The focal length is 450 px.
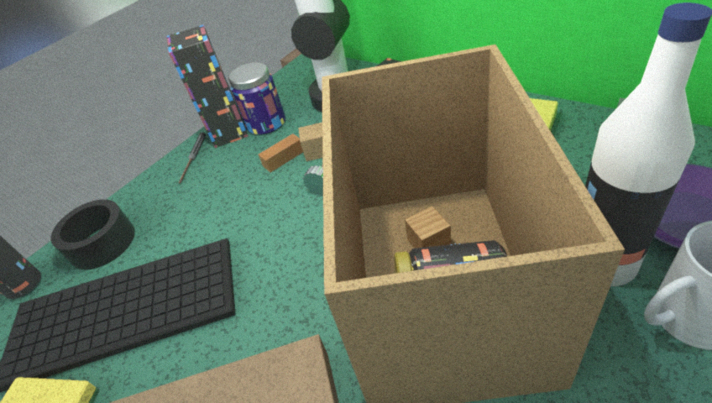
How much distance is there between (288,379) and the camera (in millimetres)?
454

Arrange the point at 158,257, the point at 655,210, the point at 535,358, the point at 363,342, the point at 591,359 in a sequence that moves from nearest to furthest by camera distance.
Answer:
the point at 363,342
the point at 535,358
the point at 655,210
the point at 591,359
the point at 158,257

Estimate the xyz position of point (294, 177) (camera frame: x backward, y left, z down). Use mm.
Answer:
(-751, 103, -40)

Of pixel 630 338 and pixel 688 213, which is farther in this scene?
pixel 688 213

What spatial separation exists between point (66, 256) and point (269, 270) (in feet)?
1.02

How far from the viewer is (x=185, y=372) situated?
0.53 meters

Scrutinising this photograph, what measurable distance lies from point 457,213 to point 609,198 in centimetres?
22.0

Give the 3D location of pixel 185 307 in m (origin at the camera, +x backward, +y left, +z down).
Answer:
(-0.577, 0.218, 0.136)

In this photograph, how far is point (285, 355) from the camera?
47.3 centimetres

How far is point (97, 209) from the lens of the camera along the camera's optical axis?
2.348 feet

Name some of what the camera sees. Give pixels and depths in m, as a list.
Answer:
- screwdriver (194, 152): 0.835 m
- jar (257, 98): 0.798 m
- box (206, 85): 0.771 m

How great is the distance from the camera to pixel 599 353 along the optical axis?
1.529ft

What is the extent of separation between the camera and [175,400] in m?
0.46

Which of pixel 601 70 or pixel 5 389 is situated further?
pixel 601 70

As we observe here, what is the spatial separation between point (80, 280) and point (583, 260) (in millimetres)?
672

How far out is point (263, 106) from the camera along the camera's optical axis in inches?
31.92

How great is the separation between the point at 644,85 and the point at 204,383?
496mm

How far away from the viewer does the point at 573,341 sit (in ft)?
1.24
